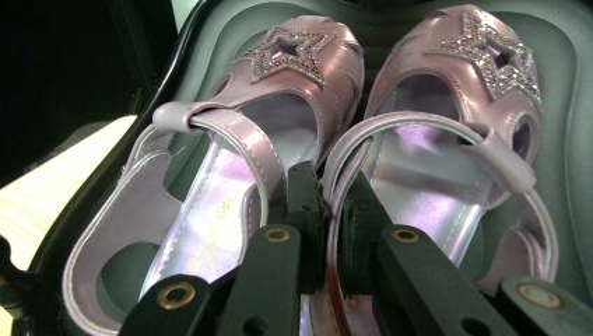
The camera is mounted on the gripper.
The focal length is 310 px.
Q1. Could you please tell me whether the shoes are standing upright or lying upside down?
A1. The shoes are upright, with their insoles facing up.

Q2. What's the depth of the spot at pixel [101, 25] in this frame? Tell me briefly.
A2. 1.274m.

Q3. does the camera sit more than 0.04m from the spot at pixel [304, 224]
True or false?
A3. true

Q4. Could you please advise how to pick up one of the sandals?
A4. Please grip it gently by a strap or the edge of its upper, taking care not to scrape the sparkly decoration.

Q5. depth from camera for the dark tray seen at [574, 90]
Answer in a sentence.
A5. That's 0.156m.

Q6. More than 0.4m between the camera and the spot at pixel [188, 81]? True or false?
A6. false

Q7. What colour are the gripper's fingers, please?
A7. The gripper's fingers are a dark colour, close to black, with brass-coloured fittings.

